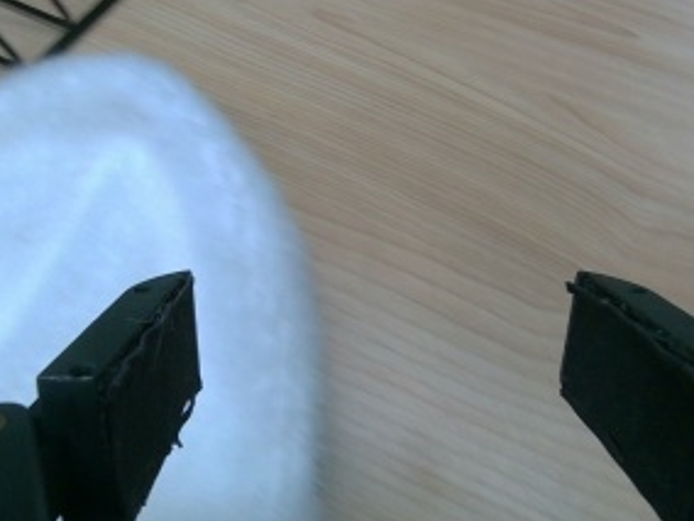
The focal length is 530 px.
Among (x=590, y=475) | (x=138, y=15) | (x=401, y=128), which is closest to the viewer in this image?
(x=590, y=475)

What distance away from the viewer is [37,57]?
23.0 centimetres

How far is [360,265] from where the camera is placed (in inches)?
7.57

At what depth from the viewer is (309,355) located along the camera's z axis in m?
0.174

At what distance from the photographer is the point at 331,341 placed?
0.179 metres

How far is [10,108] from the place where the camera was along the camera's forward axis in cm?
17.3

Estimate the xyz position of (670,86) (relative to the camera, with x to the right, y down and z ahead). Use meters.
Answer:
(0.144, -0.077, 0.239)

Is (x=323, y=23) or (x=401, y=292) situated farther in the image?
(x=323, y=23)

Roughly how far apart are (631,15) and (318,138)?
6.63 inches

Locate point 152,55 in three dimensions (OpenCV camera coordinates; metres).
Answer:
(-0.086, -0.091, 0.233)

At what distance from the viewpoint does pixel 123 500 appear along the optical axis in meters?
0.065

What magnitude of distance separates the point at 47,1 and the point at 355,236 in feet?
0.614

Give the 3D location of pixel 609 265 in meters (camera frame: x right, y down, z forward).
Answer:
(0.097, 0.002, 0.198)

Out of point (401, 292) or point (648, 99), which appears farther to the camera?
point (648, 99)

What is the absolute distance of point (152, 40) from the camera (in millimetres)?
237

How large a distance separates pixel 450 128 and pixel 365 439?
0.427 ft

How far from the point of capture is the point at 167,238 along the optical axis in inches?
6.85

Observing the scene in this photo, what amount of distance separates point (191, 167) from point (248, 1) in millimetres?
118

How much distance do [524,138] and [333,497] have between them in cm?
15.8

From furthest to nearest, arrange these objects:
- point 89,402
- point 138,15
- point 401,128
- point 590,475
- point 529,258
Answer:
point 138,15 > point 401,128 > point 529,258 > point 590,475 > point 89,402

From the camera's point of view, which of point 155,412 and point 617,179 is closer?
point 155,412

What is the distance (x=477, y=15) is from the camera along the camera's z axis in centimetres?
25.4

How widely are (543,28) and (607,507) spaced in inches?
8.10
